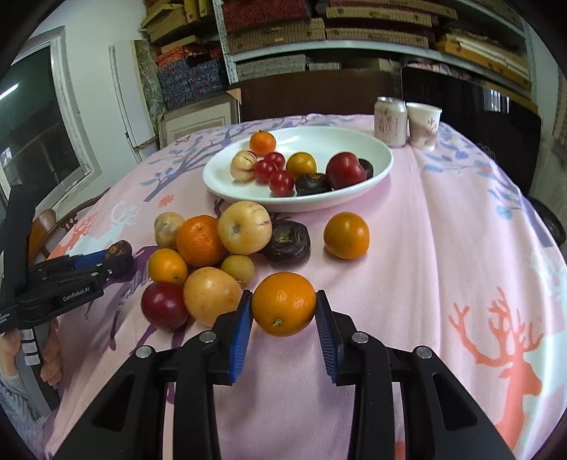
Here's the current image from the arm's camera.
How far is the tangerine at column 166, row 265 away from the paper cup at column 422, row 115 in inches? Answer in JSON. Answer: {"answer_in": 17.3}
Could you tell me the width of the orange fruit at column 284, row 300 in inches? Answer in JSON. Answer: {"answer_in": 1.3}
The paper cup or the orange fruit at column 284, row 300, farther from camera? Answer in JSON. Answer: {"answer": "paper cup"}
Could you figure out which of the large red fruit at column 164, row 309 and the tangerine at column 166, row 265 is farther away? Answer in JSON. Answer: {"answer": "tangerine"}
